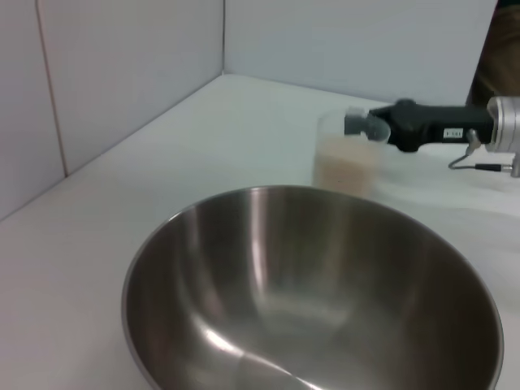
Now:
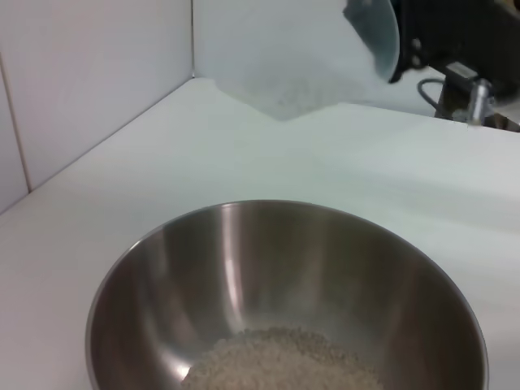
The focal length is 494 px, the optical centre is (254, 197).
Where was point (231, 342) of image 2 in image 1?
[256, 318]
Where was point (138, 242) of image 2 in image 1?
[176, 215]
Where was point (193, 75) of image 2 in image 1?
[224, 72]
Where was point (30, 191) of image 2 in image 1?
[66, 175]
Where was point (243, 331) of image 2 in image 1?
[267, 309]
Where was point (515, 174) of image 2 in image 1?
out of view
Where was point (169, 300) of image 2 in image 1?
[199, 274]
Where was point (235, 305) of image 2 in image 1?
[260, 284]
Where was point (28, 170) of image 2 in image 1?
[67, 154]
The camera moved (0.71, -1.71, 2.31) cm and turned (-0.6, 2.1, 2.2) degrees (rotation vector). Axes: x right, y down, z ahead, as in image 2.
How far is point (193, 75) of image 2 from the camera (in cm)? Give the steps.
Same point in image 1: (224, 72)
Lens distortion: small
With the camera's turn undone = (224, 72) rotated by (0.6, -2.1, -2.2) degrees = (201, 68)
Disparity in x = 201 - 193 = 8 px, too small to triangulate
Depth ≈ 83.9 cm
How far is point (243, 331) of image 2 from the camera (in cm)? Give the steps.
Same point in image 1: (267, 309)
Lens distortion: small
With the camera's turn undone = (267, 309) rotated by (0.6, -2.1, -2.2) degrees = (253, 303)
Disparity in y = 303 - 331 = -28 px
Pixels from centre = 303 - 197 = 106 px
Depth = (focal length * move down - pixels from centre * move ahead) / disparity = (494 * (-1.71) - 106 * 2.31) / (-28) = (-844.74 - 244.86) / (-28) = -1089.6 / (-28) = 38.9 cm
